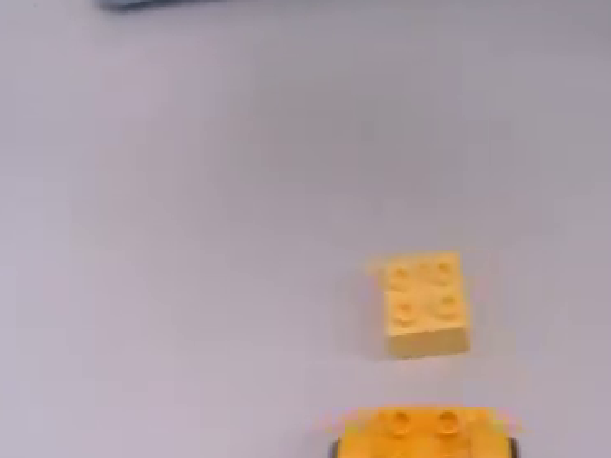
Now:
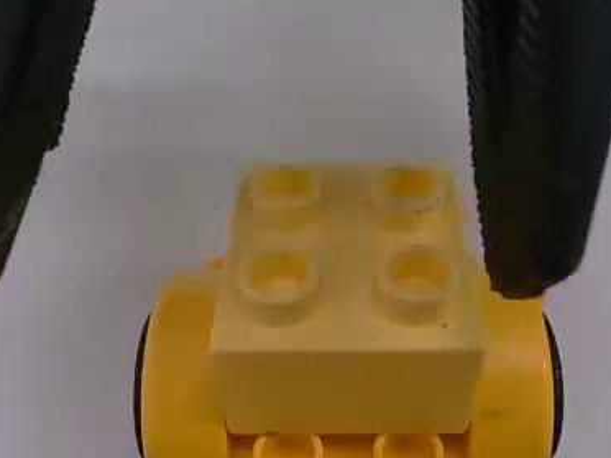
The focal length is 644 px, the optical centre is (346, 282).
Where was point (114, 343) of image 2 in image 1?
[311, 442]
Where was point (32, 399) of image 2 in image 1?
out of view
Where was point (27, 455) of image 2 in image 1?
out of view
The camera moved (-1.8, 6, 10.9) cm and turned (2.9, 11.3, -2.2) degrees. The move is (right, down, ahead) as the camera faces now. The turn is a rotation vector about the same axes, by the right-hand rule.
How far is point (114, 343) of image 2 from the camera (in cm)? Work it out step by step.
Match in image 1: (311, 442)
Lens distortion: small
Corrected for the turn = (311, 442) rotated by (-2.9, -11.3, 2.2) degrees = (172, 479)
Disparity in y = 479 − 343 = 136 px
Pixels from centre = 479 − 282 = 197 px
Depth = (focal length × move down − pixels from centre × move ahead) ÷ disparity = (644 × 6 − 197 × 10.9) ÷ 136 = (3864 − 2147.3) ÷ 136 = 1716.7 ÷ 136 = 12.6 cm
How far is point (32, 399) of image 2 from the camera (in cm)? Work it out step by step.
Match in image 1: out of view, so can't triangulate
Estimated depth ≈ 11.7 cm
